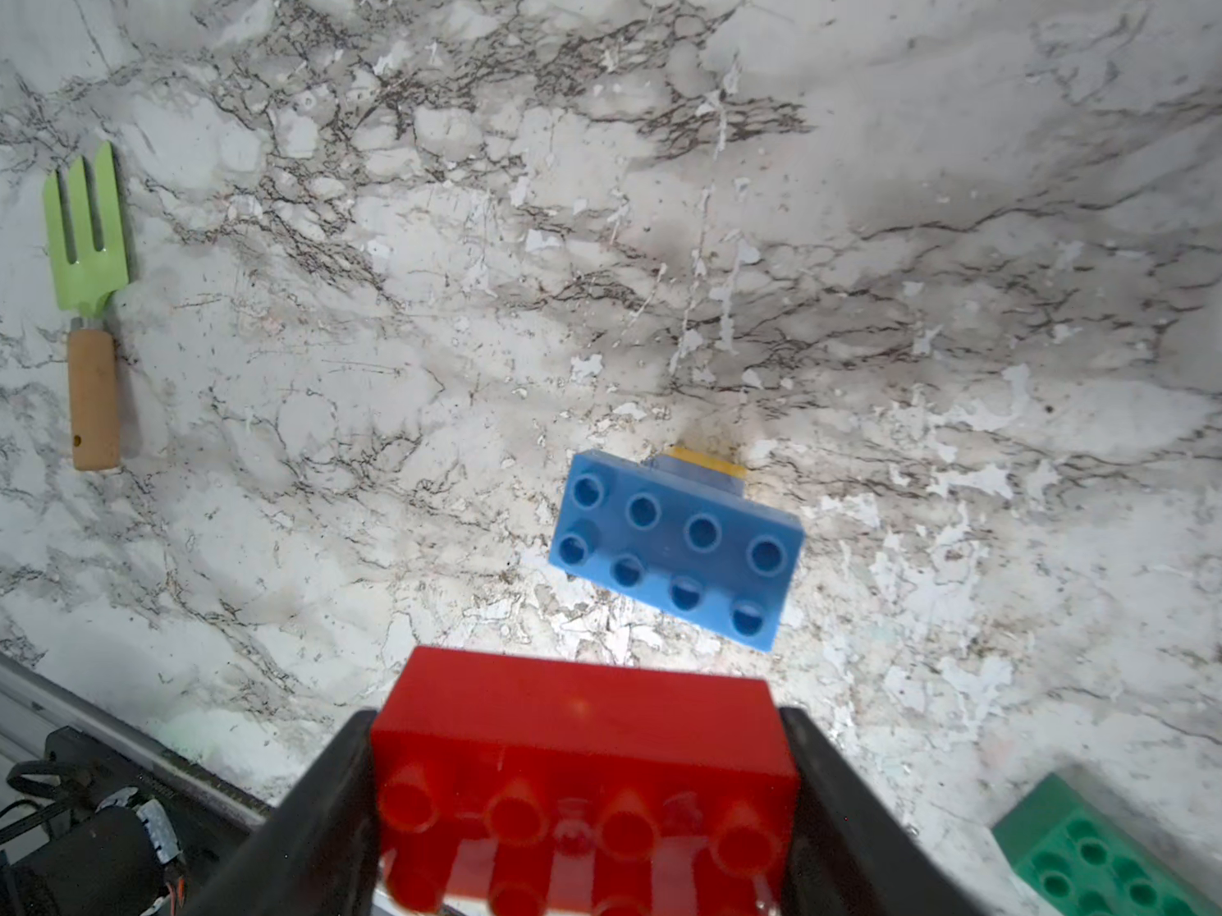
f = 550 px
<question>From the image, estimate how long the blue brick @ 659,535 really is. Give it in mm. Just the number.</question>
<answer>62</answer>
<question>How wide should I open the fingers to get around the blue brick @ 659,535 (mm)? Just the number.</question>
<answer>34</answer>
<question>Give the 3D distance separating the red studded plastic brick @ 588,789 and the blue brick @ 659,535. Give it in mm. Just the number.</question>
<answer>77</answer>
